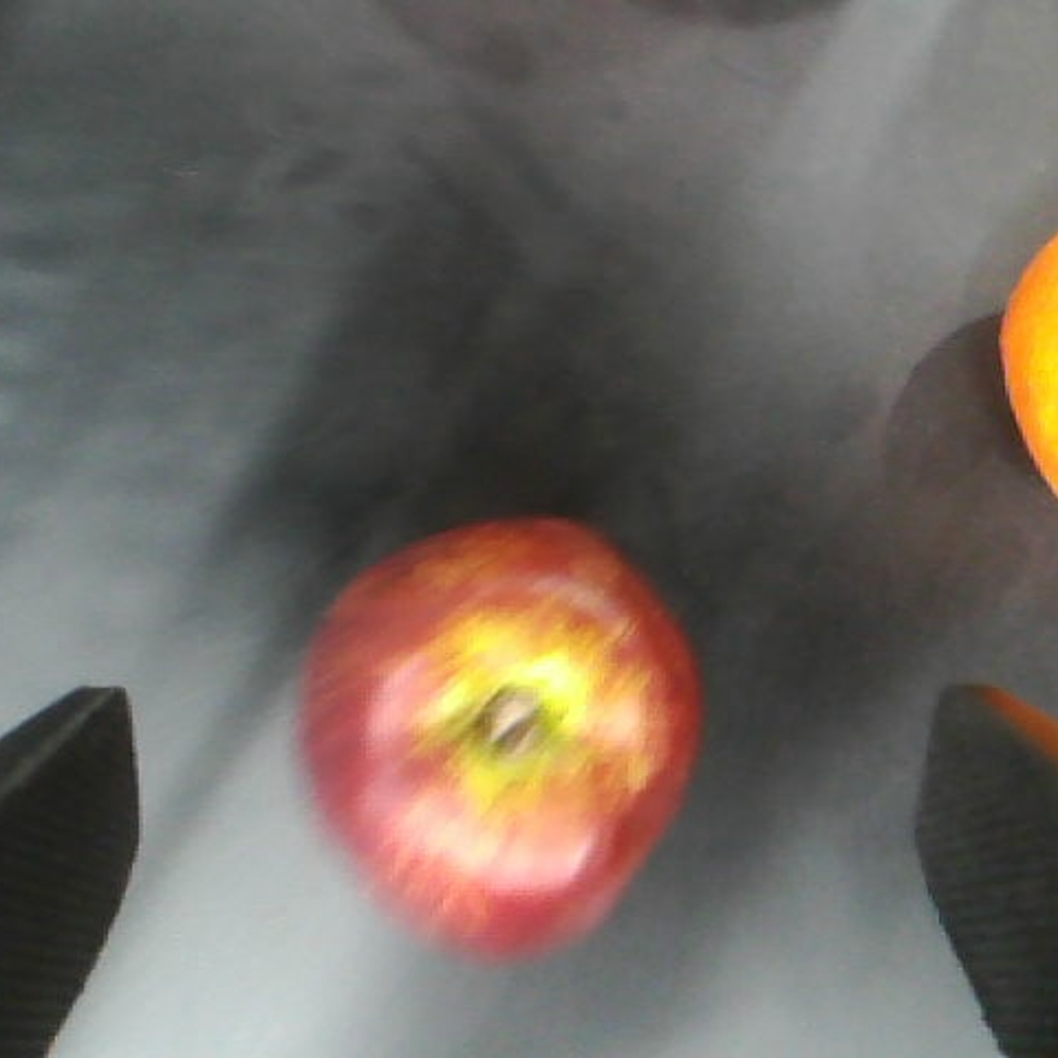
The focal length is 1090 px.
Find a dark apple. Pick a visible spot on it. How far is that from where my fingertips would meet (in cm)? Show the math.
Where the fingertips would meet: pixel (536, 767), depth: about 12.0 cm
Dark apple: pixel (501, 715), depth: about 17.2 cm
Ahead = object depth - fingertip depth = 17.2 - 12.0 = 5.2 cm
Right of the fingertips: about -0.5 cm
Down from the fingertips: about 0.5 cm
Straight-line distance = sqrt(ahead^2 + right^2 + down^2) = sqrt(5.2^2 + (-0.5)^2 + 0.5^2) = 5.2 cm
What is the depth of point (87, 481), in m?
0.247
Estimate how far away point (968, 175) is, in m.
0.273
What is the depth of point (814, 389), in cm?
26.0
